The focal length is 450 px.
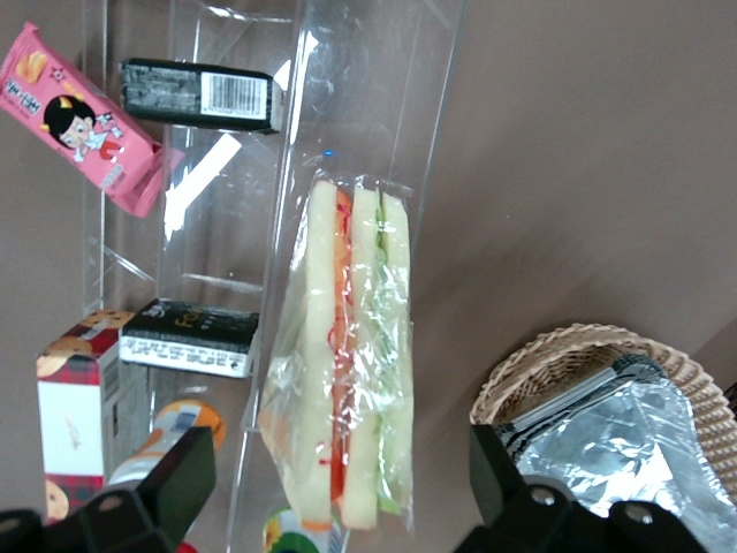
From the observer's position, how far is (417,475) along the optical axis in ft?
1.52

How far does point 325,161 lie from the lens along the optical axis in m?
0.37

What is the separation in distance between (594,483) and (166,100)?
467 mm

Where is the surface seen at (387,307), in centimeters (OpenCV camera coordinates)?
(0.6, 1.3, 19.8)

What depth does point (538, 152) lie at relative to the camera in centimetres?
37.4

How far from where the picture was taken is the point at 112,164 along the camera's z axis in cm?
29.9

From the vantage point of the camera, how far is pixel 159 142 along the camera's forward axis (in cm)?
33.2

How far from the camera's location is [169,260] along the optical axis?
0.39 meters

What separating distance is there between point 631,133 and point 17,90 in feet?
1.50

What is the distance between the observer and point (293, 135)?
0.36 metres

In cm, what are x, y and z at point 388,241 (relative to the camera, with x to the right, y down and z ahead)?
(0.7, -1.7, 21.4)

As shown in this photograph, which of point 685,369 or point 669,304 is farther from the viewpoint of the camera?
point 669,304

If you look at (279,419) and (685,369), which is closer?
(279,419)

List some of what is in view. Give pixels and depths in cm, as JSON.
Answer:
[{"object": "sandwich", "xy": [346, 380], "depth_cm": 17.5}, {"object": "dark box", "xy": [190, 338], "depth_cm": 25.9}]

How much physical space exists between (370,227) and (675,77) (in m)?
0.32

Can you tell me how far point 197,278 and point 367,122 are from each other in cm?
20.0

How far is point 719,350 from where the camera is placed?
1.435ft
